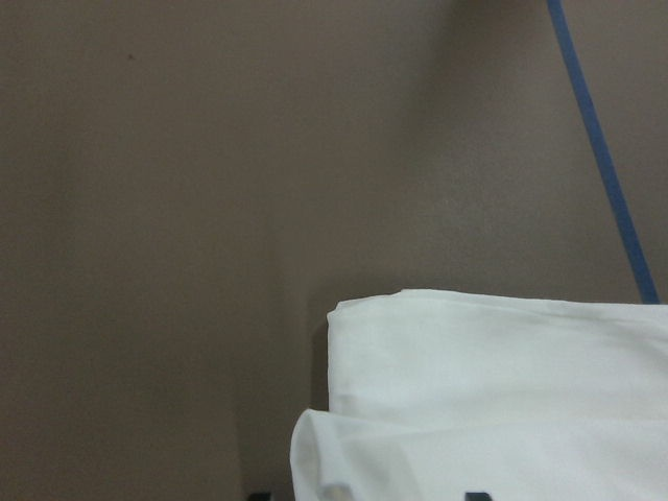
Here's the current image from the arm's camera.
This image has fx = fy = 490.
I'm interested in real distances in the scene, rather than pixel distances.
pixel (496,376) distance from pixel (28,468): 22.2 cm
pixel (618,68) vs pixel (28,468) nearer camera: Pixel (28,468)
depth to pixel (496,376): 24.3 cm
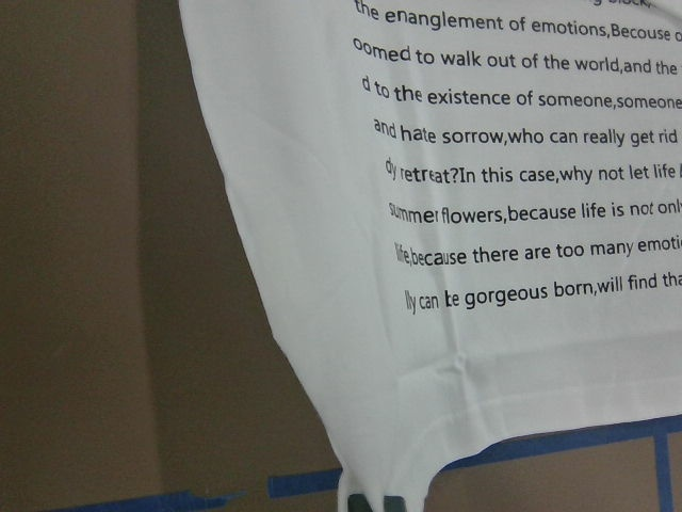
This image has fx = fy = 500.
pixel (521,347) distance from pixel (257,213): 16.5 cm
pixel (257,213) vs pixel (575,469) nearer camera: Pixel (257,213)
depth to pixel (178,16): 25.3 cm
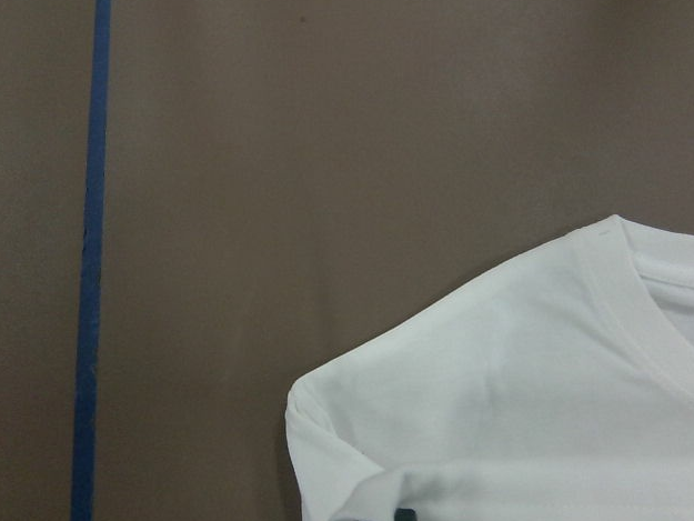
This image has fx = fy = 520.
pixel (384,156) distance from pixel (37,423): 21.5 cm
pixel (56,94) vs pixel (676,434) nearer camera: Pixel (676,434)
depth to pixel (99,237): 27.0 cm
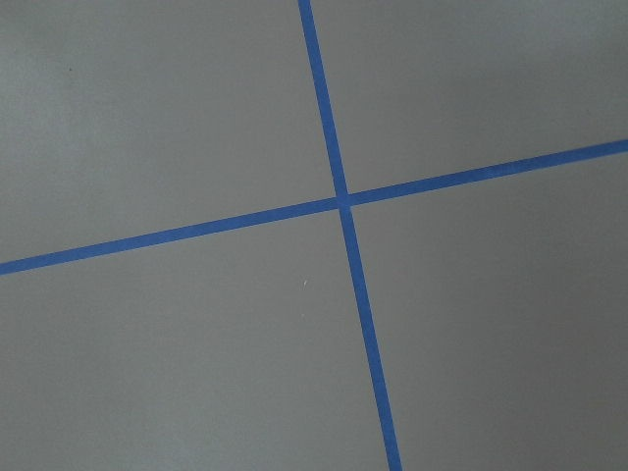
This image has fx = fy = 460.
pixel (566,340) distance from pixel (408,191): 16.9 cm
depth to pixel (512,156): 36.4 cm
